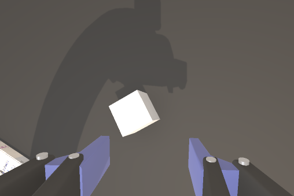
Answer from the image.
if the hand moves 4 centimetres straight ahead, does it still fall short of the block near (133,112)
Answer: Yes.
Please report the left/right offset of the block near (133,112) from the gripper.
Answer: 1.1 inches left.
